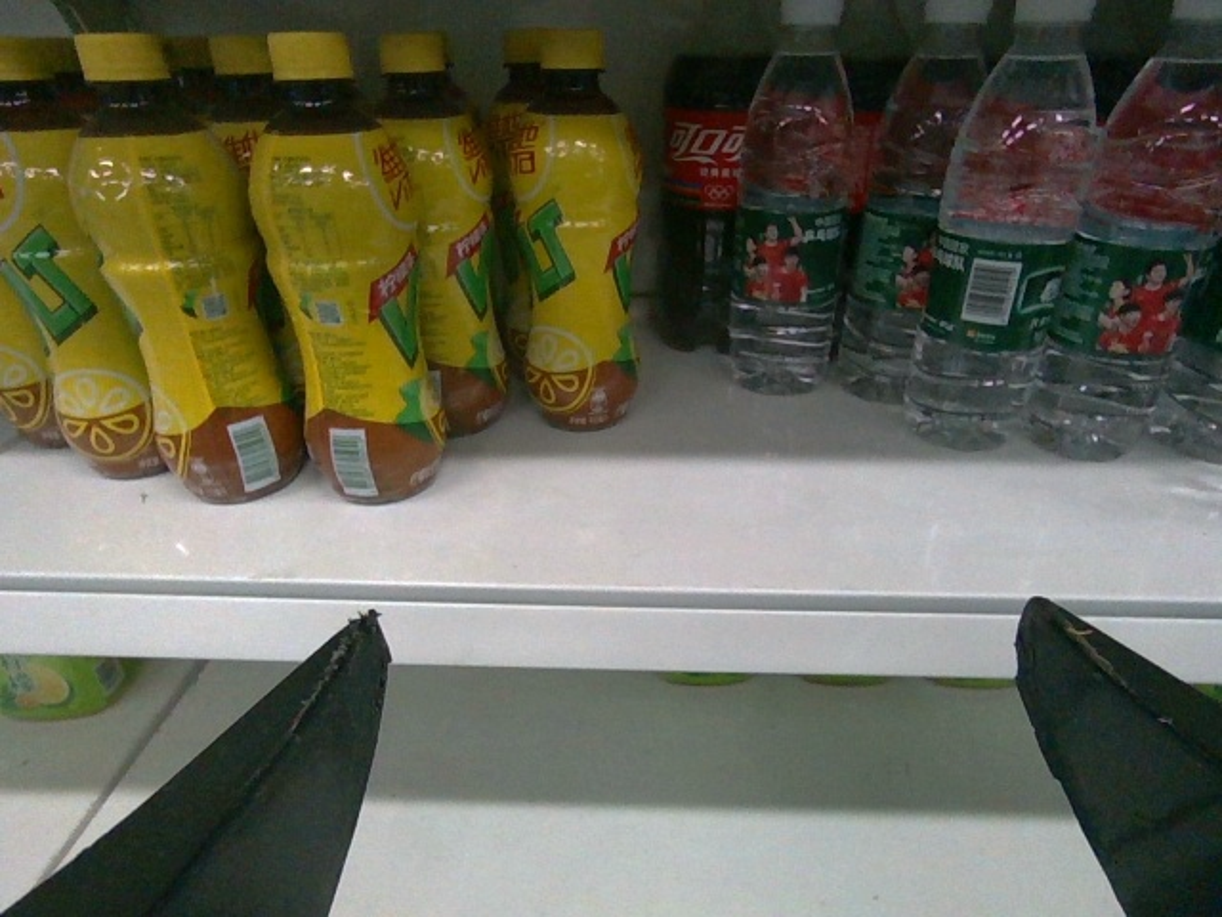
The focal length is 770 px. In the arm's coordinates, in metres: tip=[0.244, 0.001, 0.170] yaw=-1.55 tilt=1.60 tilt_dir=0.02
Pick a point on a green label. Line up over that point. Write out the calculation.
Green label: at (995, 291)
Going straight down, the gripper lands: below the image
Error right in the image ≈ 0.173 m
Error up in the image ≈ 0.294 m
Image right, in the arm's axes = (cos(yaw), sin(yaw)) = (cos(-1.55), sin(-1.55)) = (0.021, -1.000)
Image up, in the arm's axes = (-sin(yaw), cos(yaw)) = (1.000, 0.021)
Move = error right * image right + error up * image up = 0.173 * (0.021, -1.000) + 0.294 * (1.000, 0.021) = (0.298, -0.167) m
New position = tip + move = (0.244, 0.001) + (0.298, -0.167) = (0.542, -0.166) m
Length of the move = sqrt(0.298^2 + (-0.167)^2) = 0.342 m
Lined up before moving (within 0.02 m)? 0.342 >= 0.02, so no
